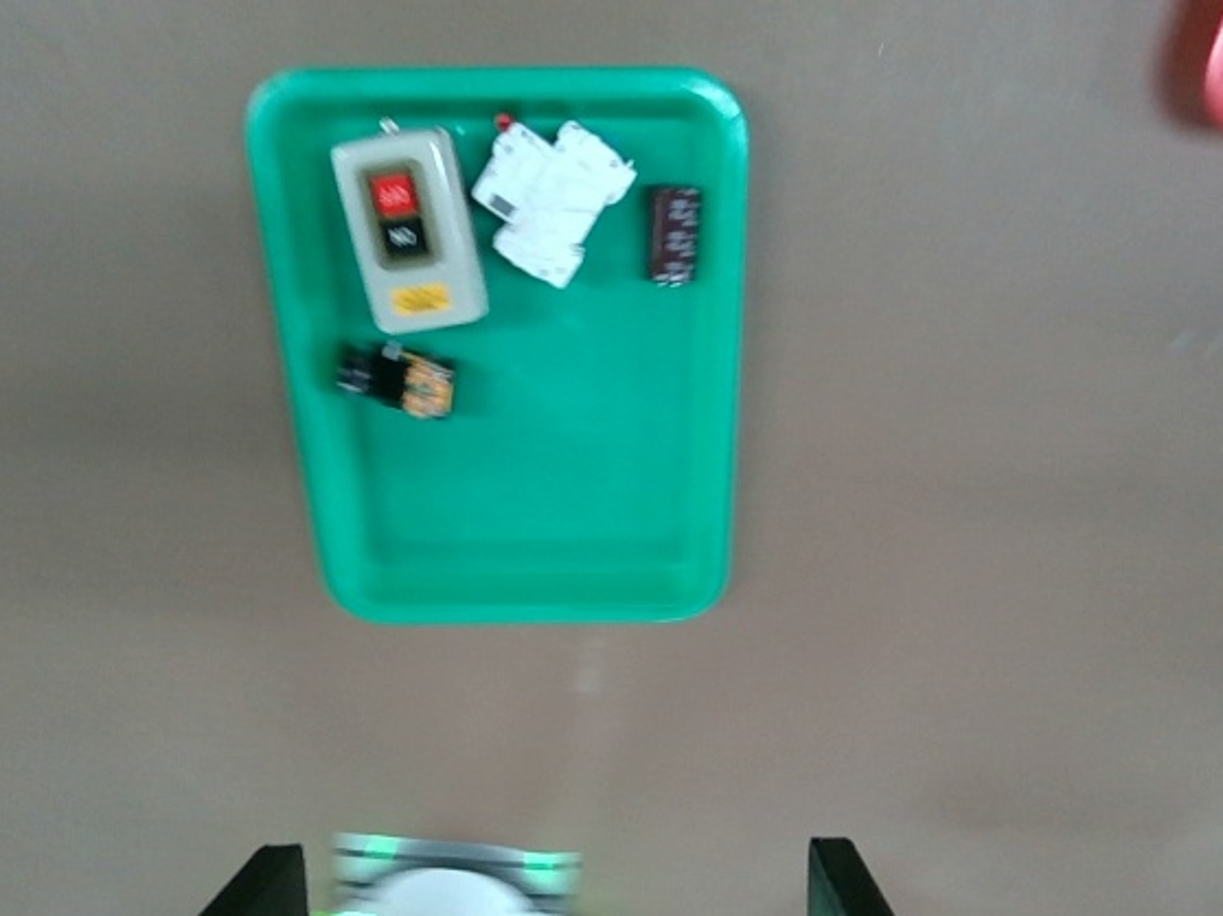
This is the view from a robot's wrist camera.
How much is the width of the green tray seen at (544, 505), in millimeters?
Around 262 mm.
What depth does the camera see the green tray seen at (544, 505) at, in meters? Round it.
Around 0.56 m.
